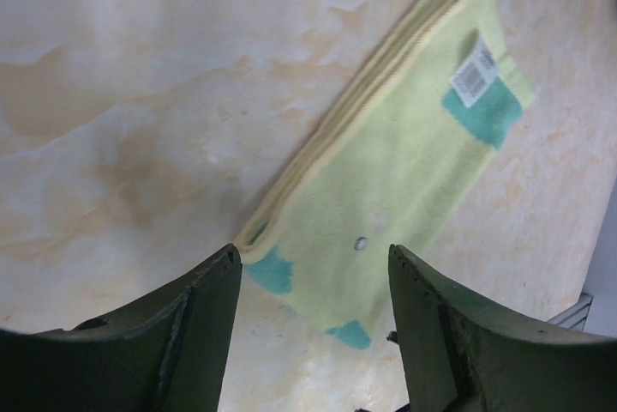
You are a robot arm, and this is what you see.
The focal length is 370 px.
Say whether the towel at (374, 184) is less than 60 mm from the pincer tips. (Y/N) N
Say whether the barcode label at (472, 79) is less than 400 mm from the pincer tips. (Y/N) Y
